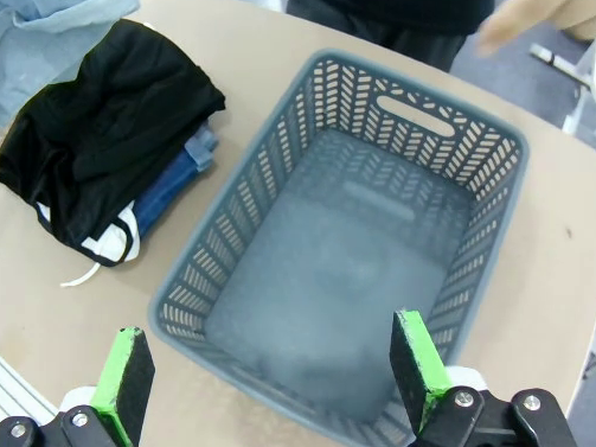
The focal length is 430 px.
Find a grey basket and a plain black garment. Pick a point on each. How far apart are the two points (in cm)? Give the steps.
Grey basket: pixel (357, 215), depth: about 46.1 cm
Plain black garment: pixel (91, 141), depth: about 43.3 cm
Offset in the image plane: about 30.0 cm
Depth offset = 46.1 - 43.3 = 2.8 cm
Total distance = sqrt(offset in the image plane^2 + depth offset^2) = sqrt(30.0^2 + 2.8^2) = 30.1 cm
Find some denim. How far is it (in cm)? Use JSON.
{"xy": [12, 1], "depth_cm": 24.9}
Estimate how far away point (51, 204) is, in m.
0.424
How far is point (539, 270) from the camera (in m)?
0.431
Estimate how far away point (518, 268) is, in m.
0.434
